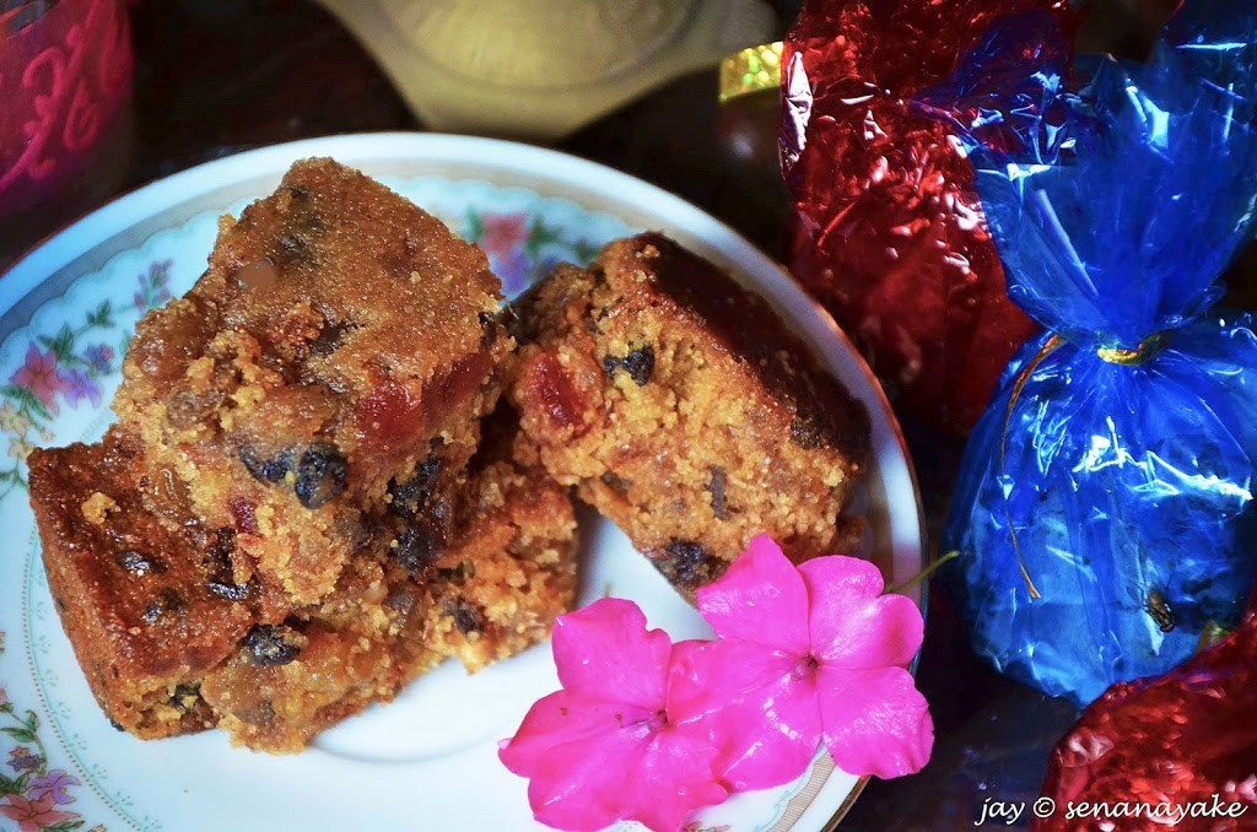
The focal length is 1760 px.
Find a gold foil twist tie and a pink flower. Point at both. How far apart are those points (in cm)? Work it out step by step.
Gold foil twist tie: pixel (1004, 447), depth ≈ 28.4 cm
Pink flower: pixel (804, 669), depth ≈ 26.1 cm
Gap across the image ≈ 4.7 cm
Depth gap = 28.4 - 26.1 = 2.3 cm
Total distance = √(gap across the image² + depth gap²) = √(4.7² + 2.3²) = 5.2 cm
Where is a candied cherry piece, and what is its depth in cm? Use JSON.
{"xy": [556, 393], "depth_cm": 27.2}
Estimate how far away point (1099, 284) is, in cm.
25.4
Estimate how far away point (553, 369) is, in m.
0.273
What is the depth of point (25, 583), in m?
0.293
